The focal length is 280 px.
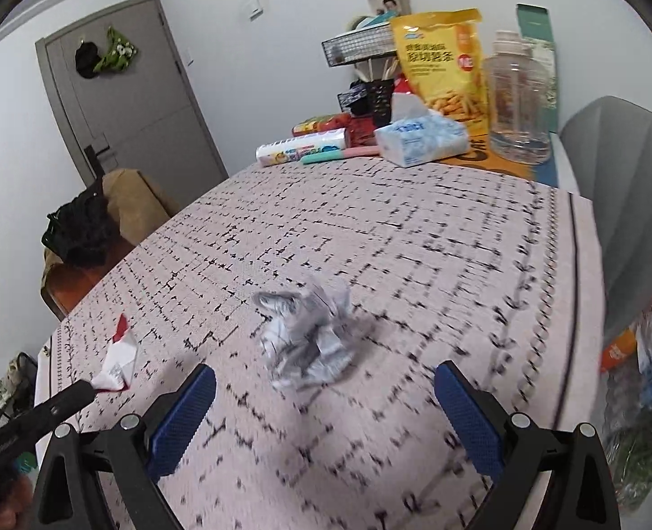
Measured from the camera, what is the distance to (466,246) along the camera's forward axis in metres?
0.236

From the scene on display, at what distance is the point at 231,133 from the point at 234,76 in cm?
40.3

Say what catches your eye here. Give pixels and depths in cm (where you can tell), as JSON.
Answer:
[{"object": "grey chair", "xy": [630, 192]}, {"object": "clear jar", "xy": [520, 107]}, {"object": "yellow snack bag", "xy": [443, 61], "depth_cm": 40.9}, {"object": "wrapper", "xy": [119, 359], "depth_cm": 15.7}, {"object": "tissue pack", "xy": [418, 140], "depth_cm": 37.3}]

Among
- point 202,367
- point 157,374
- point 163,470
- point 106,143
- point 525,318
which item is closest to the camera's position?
point 163,470

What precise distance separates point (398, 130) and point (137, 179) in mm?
706

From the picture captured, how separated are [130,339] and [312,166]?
435mm

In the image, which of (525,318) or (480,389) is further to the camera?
(525,318)

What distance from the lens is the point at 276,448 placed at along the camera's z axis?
14.2cm

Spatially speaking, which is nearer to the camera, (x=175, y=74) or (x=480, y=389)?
(x=480, y=389)

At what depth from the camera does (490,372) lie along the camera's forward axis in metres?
0.144

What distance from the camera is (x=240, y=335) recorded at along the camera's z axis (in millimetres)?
222

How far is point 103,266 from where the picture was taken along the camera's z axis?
2.031 ft

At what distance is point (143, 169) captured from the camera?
1.380 m

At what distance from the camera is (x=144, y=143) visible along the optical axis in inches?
52.50

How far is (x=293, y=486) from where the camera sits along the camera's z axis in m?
0.121

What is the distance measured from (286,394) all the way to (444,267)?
0.541 feet

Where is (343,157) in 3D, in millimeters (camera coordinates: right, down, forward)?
(32, -202, 492)

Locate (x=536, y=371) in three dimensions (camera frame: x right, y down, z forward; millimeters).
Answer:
(138, 66, 132)
